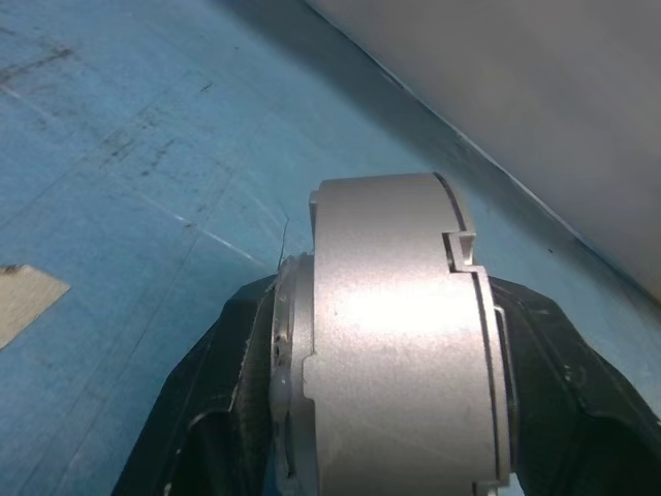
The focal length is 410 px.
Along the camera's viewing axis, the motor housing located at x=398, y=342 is 3 inches out.
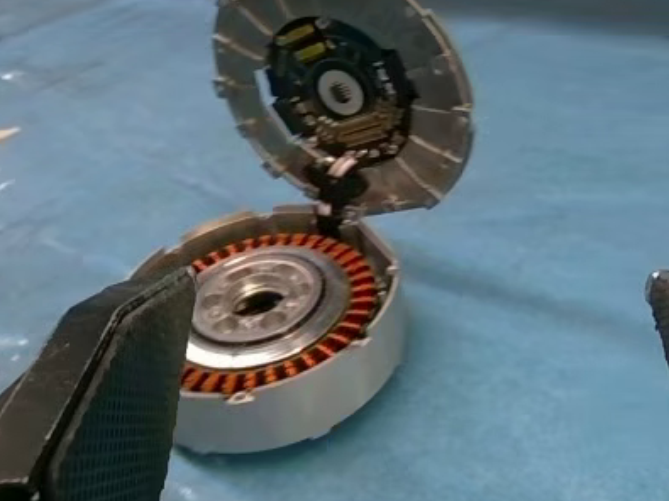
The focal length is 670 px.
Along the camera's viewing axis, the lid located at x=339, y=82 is 8 inches out.
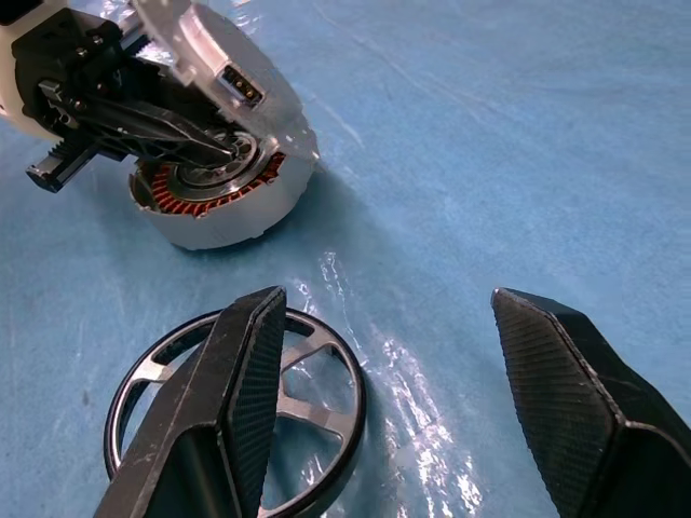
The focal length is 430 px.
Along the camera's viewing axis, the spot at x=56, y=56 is 7 inches out.
